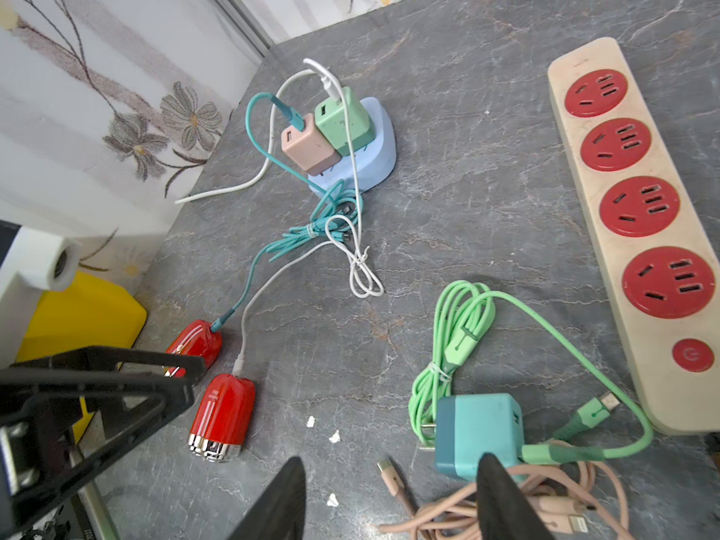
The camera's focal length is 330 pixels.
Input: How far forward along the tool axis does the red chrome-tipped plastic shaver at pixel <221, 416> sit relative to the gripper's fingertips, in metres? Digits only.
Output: 0.158
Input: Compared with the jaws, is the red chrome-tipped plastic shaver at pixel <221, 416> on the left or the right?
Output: left
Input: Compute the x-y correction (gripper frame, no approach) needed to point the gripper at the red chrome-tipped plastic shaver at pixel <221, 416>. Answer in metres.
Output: left by 0.149, down by 0.144
